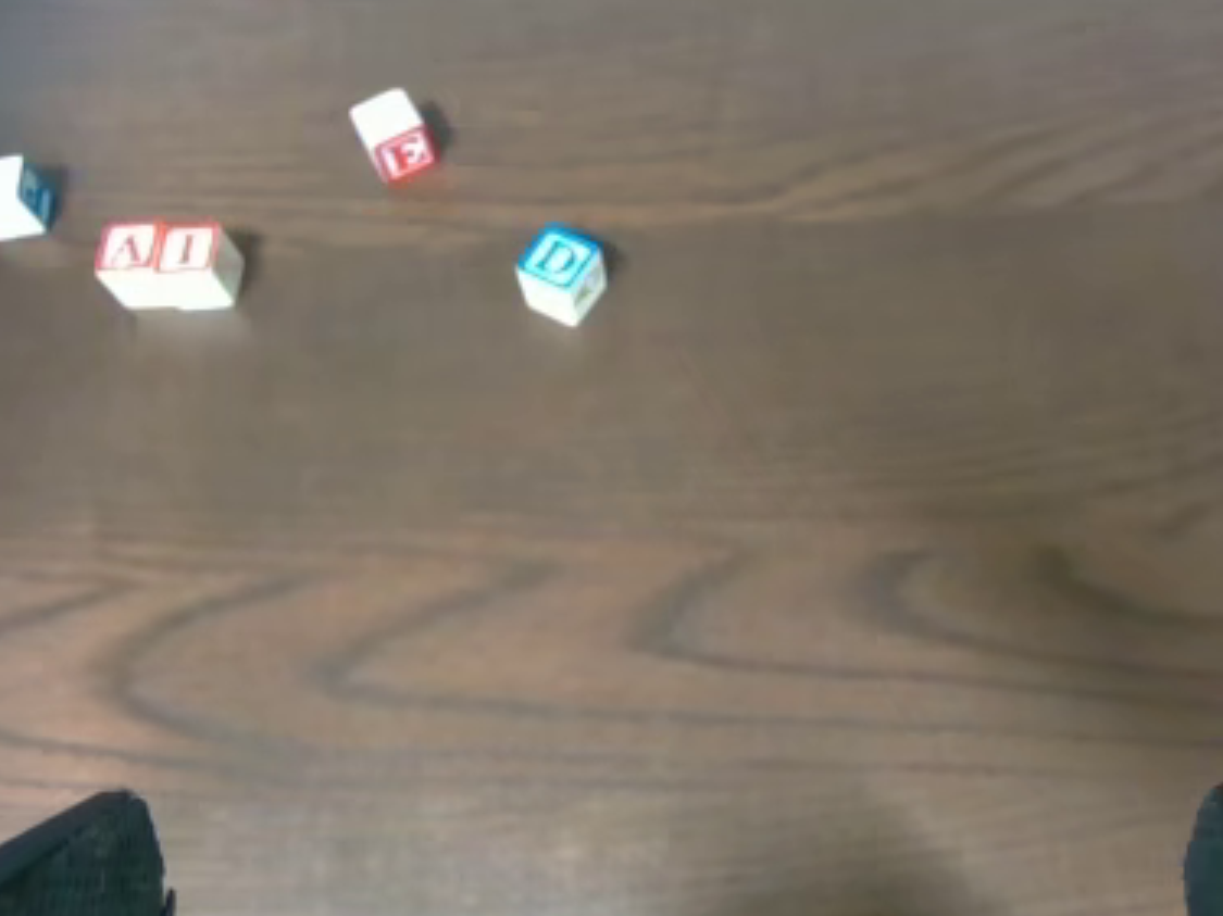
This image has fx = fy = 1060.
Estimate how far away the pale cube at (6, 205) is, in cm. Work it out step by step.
True span ≈ 4.2 cm
Opposite edges: (6, 158), (6, 239)
Apparent span = 239 - 158 = 81 px
Distance from the camera = focal length * true span / apparent span = 1060 * 4.2 / 81 = 55.0 cm
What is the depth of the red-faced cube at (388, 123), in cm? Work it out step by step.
True span ≈ 4.1 cm
Opposite edges: (375, 96), (413, 172)
Apparent span = sqrt((413 - 375)^2 + (172 - 96)^2) = 85 px
Distance from the camera = focal length * true span / apparent span = 1060 * 4.1 / 85 = 51.1 cm
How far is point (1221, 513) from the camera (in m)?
0.447
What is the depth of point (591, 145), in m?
0.561
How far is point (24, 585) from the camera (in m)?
0.479
